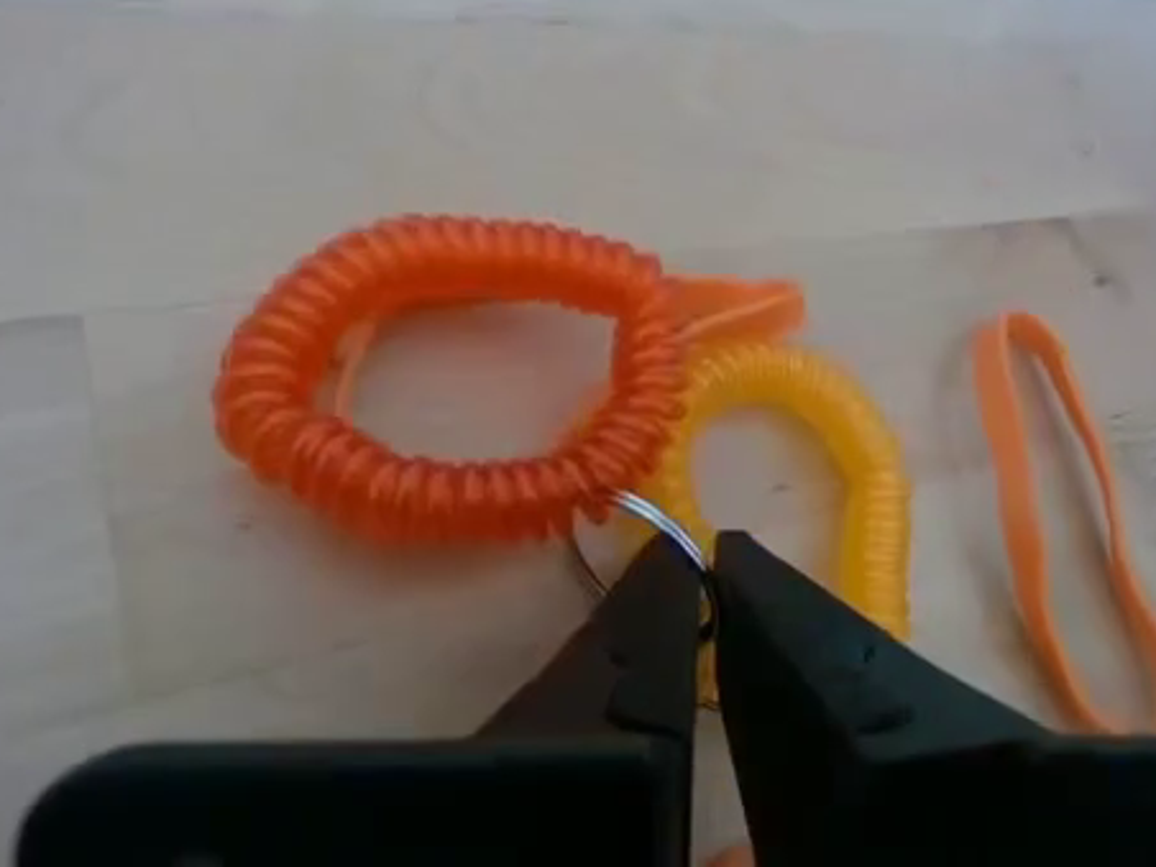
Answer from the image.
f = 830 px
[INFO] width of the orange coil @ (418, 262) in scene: 2.2 inches
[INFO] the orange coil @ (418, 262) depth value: 4.1 inches
